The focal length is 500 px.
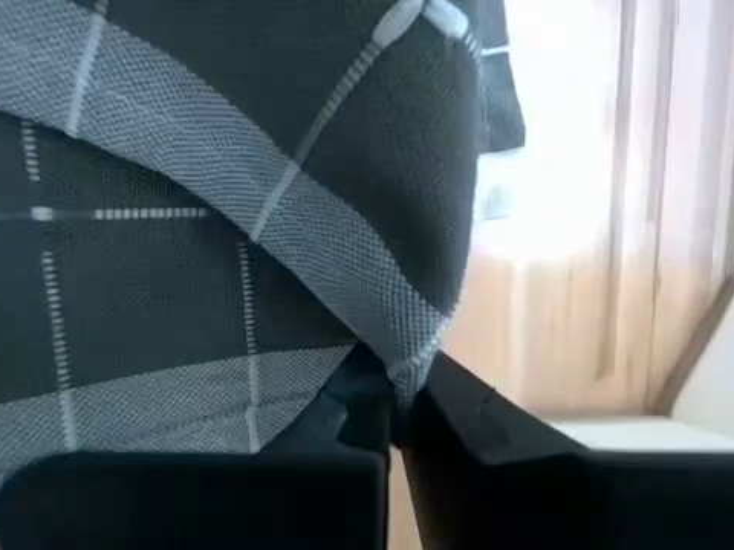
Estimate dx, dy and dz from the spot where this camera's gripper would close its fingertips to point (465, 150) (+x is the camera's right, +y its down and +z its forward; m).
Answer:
(0.017, -0.047, 0.005)

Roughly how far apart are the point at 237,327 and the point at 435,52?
7.2 cm

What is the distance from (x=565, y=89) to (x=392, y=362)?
14.3cm

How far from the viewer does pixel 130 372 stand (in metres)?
0.09

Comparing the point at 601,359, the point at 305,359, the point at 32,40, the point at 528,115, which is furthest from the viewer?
the point at 601,359

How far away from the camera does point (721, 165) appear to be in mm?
310

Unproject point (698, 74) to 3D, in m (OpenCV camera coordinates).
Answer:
(0.175, -0.107, 0.270)

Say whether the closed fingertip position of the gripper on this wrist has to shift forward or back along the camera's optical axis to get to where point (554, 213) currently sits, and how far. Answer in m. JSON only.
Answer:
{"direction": "forward", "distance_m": 0.079}

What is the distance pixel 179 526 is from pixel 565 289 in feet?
0.62

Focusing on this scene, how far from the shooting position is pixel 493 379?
17.4 centimetres

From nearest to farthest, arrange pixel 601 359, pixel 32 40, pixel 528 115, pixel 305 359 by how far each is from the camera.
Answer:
pixel 32 40 → pixel 305 359 → pixel 528 115 → pixel 601 359

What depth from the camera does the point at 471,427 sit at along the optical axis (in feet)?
0.22

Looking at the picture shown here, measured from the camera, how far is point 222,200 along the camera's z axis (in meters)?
0.10

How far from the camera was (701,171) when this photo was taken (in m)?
0.29

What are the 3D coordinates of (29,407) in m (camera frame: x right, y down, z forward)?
(-0.060, 0.023, 0.085)

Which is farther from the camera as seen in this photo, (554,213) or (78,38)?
(554,213)

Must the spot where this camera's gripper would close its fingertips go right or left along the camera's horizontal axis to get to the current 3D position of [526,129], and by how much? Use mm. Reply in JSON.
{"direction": "right", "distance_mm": 49}

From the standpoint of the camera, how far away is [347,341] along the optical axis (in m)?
0.12

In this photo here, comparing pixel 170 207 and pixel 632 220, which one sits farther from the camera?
pixel 632 220

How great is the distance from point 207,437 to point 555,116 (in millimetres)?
158

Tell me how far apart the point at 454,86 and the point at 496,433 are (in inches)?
2.96

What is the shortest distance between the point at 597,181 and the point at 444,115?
127 mm

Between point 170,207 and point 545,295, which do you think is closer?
point 170,207

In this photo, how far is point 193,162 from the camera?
0.10m

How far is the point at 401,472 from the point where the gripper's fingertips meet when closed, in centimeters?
5.7

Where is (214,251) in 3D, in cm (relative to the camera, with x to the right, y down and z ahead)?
(-3.2, -0.5, 10.2)

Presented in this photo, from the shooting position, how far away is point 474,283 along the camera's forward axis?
0.16m
